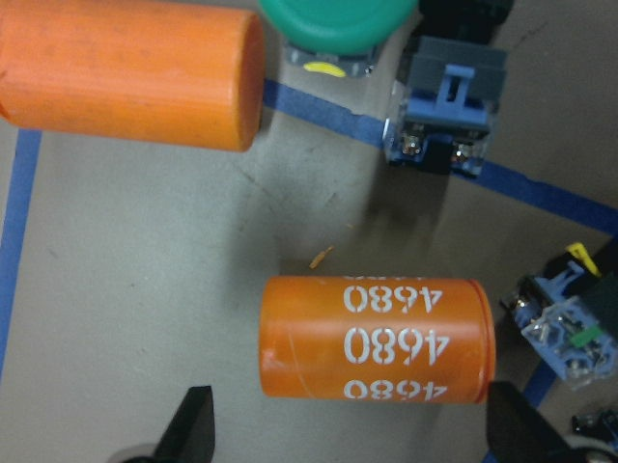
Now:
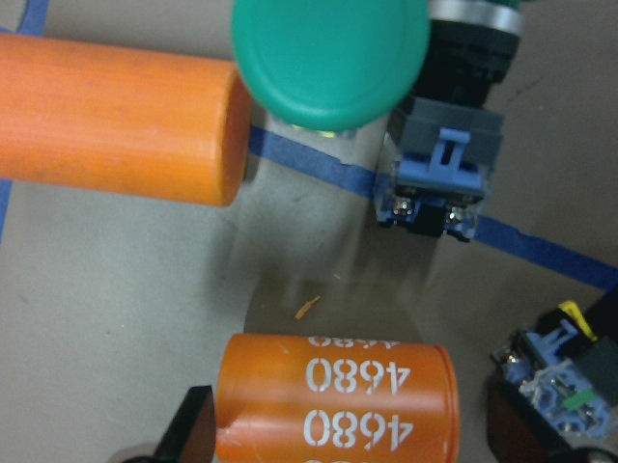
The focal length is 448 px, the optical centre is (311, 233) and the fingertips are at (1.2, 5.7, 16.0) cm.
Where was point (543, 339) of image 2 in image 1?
[550, 281]
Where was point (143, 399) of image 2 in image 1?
[166, 350]
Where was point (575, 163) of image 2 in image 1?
[580, 108]
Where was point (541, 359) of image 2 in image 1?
[548, 298]
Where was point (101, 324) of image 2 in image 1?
[126, 277]
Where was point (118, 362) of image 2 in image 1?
[142, 313]
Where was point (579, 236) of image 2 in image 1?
[585, 181]
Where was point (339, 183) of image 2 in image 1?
[350, 133]
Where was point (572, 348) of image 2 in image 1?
[578, 286]
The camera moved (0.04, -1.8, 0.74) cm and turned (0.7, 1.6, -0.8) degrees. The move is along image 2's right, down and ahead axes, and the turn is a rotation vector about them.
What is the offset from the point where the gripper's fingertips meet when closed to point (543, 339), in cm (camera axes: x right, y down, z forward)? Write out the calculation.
Same point in image 1: (550, 281)
Lens distortion: small
Corrected for the turn = (550, 281) rotated by (-0.7, -1.6, 0.8) degrees = (534, 289)
Shift in y = 289 - 339 = -50 px
Pixels from centre = 289 - 233 = 56 px
Depth = (focal length * move down - pixels from centre * move ahead) / shift = (448 * (-1.8) - 56 * 0.74) / (-50) = (-806.4 - 41.44) / (-50) = -847.84 / (-50) = 17.0 cm
Right of the camera = (x - centre x) * depth / focal length = (543 - 311) * 17.0 / 448 = 8.8 cm
Down from the camera = (y - centre y) * depth / focal length = (339 - 233) * 17.0 / 448 = 4.0 cm
Offset = (right, down, depth) - fingertips = (8.8, 4.0, 17.0) - (1.2, 5.7, 16.0) = (7.6, -1.7, 1.0) cm
Between the fingers? no
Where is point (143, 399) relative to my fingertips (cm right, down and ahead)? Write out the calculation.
Same point in image 1: (166, 350)
Lens distortion: small
Corrected for the turn = (166, 350) rotated by (-0.7, -1.6, 0.8) degrees = (150, 355)
Shift in y = 355 - 399 = -44 px
Pixels from centre = 355 - 233 = 122 px
Depth = (focal length * move down - pixels from centre * move ahead) / shift = (448 * (-1.8) - 122 * 0.74) / (-44) = (-806.4 - 90.28) / (-44) = -896.68 / (-44) = 20.4 cm
Right of the camera = (x - centre x) * depth / focal length = (143 - 311) * 20.4 / 448 = -7.6 cm
Down from the camera = (y - centre y) * depth / focal length = (399 - 233) * 20.4 / 448 = 7.6 cm
Offset = (right, down, depth) - fingertips = (-7.6, 7.6, 20.4) - (1.2, 5.7, 16.0) = (-8.8, 1.9, 4.4) cm
Between the fingers? no
